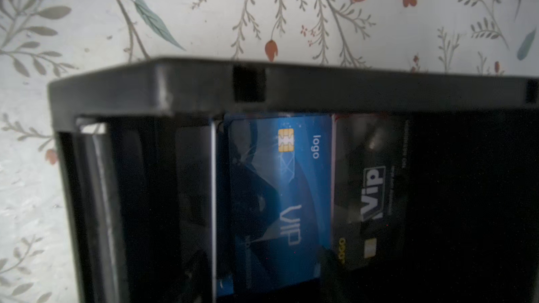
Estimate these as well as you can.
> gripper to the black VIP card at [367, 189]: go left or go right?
Right.
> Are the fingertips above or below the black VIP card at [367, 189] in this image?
Below.
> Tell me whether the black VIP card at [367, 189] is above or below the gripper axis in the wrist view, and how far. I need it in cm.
0.5 centimetres up.
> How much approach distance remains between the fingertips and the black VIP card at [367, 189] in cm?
4.0 centimetres.
